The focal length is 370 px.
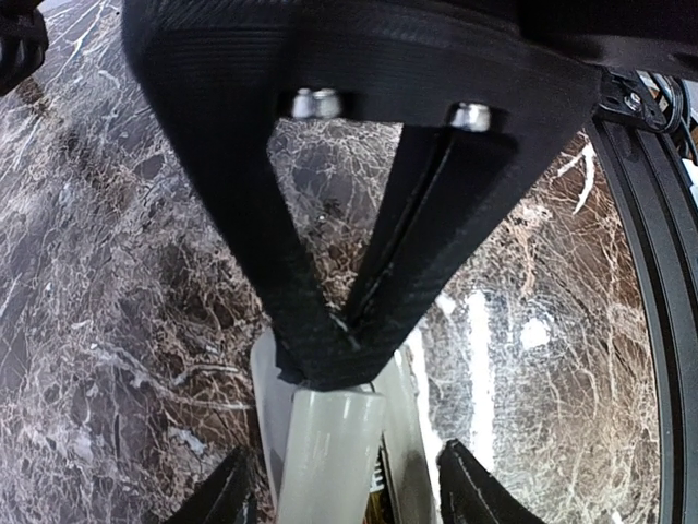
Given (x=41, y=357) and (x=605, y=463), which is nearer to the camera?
(x=605, y=463)

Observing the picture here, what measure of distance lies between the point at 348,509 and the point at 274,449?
30 millimetres

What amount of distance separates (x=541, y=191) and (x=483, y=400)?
4.00 inches

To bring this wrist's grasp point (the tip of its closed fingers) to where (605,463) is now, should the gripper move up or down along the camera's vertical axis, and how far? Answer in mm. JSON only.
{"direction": "down", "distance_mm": 26}

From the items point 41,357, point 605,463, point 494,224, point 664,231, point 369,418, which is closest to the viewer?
point 494,224

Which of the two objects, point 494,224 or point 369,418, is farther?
point 369,418

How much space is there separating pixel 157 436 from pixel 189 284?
0.202ft

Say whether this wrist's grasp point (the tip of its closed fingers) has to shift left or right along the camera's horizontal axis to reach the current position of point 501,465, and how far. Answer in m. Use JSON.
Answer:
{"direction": "right", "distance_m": 0.056}

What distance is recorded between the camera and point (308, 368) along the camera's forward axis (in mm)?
75

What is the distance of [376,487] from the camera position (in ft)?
0.31

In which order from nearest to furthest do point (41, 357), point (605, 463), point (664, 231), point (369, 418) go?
point (369, 418) < point (605, 463) < point (41, 357) < point (664, 231)

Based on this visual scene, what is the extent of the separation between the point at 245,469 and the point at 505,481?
0.09 metres

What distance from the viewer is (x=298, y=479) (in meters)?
0.08

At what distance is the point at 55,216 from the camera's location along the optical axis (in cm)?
15.9

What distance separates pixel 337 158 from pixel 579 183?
4.89 inches

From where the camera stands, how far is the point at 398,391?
0.356 feet

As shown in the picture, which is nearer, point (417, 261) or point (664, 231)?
point (417, 261)

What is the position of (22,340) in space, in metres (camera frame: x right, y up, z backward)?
(-0.152, -0.037, -0.132)

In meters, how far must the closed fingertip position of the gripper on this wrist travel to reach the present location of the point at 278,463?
0.02

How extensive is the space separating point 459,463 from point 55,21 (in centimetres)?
50.8

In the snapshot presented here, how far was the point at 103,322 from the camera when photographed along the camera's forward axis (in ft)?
0.45

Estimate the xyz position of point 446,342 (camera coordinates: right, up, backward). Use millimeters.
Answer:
(39, -29, -132)

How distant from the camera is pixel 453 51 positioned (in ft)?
0.12

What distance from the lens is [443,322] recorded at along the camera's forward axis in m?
0.14

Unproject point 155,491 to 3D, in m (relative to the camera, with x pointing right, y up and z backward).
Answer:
(-0.068, -0.084, -0.109)

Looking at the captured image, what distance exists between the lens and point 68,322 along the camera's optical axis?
13.6 cm

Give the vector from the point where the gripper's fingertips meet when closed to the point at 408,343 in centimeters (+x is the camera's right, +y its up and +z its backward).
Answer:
(2.3, 2.5, -4.0)
